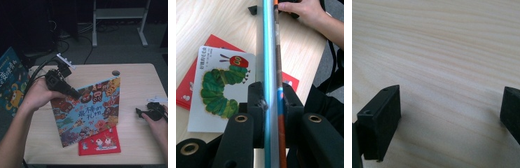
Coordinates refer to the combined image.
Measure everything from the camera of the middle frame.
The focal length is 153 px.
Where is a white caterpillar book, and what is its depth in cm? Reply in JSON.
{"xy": [222, 92], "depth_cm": 31.6}
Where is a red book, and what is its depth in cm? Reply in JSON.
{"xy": [189, 89], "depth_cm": 31.0}
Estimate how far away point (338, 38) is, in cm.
42.7
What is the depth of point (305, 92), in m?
0.40
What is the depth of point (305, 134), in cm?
6.8
